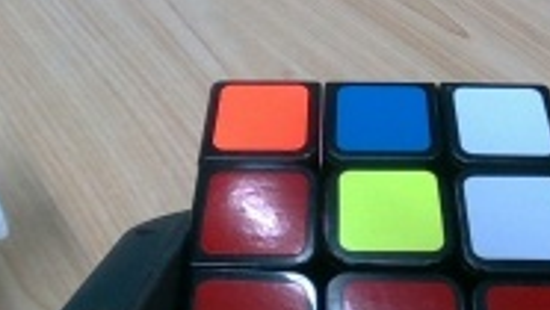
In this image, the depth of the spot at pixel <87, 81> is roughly 0.207 m.
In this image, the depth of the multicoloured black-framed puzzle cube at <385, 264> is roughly 0.076 m.
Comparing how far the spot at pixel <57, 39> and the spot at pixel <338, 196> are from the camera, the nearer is the spot at pixel <338, 196>.
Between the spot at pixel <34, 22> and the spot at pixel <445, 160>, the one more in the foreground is the spot at pixel <445, 160>.
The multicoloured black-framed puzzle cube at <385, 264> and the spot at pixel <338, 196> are 0.011 m apart.
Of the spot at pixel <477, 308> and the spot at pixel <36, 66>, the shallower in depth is the spot at pixel <477, 308>.
